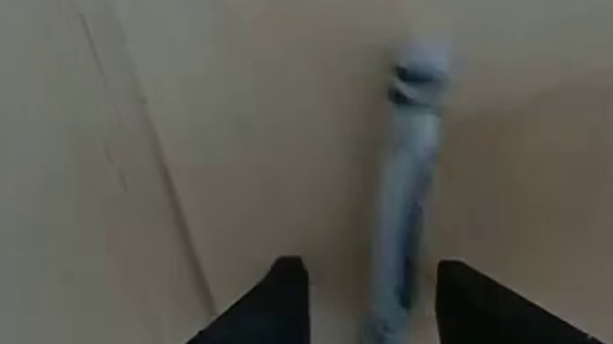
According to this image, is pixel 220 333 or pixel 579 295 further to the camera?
pixel 579 295

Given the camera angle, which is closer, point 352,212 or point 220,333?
point 220,333

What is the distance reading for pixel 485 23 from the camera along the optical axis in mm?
102

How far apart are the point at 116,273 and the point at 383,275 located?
0.048 metres

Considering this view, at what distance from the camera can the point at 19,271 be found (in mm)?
112

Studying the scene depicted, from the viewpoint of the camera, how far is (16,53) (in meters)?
0.104

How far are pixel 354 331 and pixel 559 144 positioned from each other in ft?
0.162

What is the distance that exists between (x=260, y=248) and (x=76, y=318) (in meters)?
0.036

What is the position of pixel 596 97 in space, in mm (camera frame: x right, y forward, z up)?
(50, 104, 13)

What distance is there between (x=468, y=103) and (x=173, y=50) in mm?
50

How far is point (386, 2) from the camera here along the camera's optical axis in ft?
0.334

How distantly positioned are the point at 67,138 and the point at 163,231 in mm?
23

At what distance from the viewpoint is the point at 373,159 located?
10.7 centimetres

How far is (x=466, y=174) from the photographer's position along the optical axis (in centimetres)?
10.8

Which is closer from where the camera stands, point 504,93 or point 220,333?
point 220,333

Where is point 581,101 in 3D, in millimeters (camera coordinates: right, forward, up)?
(47, 105, 12)

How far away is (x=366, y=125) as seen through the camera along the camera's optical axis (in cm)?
10.6

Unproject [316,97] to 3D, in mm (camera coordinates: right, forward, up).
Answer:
(2, 105, 13)

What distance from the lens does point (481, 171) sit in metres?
0.107

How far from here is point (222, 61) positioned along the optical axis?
104 millimetres
